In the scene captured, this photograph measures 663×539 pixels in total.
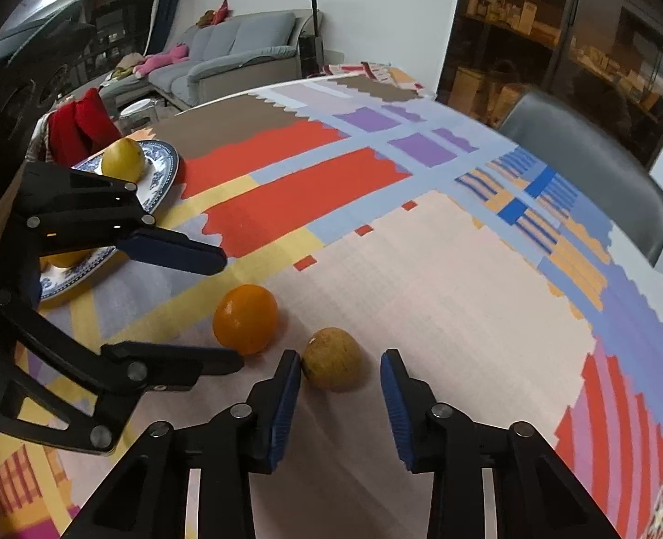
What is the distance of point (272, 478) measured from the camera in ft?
0.33

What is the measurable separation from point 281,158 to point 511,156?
0.31 metres

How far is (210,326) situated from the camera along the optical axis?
14.6cm

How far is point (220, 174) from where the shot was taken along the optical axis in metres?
0.24

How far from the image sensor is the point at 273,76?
1.62 m

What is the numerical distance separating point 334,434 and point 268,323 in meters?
0.06

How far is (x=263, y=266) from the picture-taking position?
0.17 m

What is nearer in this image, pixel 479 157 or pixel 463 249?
pixel 463 249

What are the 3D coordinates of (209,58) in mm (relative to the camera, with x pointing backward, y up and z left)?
(-2151, 2222, 1291)

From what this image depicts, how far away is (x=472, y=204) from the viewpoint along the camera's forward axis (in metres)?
0.23

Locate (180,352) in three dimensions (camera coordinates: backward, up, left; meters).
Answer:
(-0.094, -0.031, 0.058)

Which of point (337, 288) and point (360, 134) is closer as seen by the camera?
point (337, 288)

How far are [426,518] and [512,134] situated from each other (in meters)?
0.53

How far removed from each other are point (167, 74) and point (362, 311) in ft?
10.27

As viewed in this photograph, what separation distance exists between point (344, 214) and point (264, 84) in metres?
1.97

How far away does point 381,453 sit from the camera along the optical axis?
0.11m

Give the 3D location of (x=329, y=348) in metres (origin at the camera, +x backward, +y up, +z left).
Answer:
(-0.114, -0.032, 0.001)

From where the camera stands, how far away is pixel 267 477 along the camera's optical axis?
10.1 cm

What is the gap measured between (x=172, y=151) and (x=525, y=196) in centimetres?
37.8

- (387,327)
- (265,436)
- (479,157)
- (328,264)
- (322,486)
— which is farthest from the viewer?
(479,157)

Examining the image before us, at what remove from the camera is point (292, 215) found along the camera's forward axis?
0.669 feet

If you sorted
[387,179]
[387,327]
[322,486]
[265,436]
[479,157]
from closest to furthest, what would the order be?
[265,436] < [322,486] < [387,327] < [387,179] < [479,157]

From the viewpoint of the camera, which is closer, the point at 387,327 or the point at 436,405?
the point at 436,405
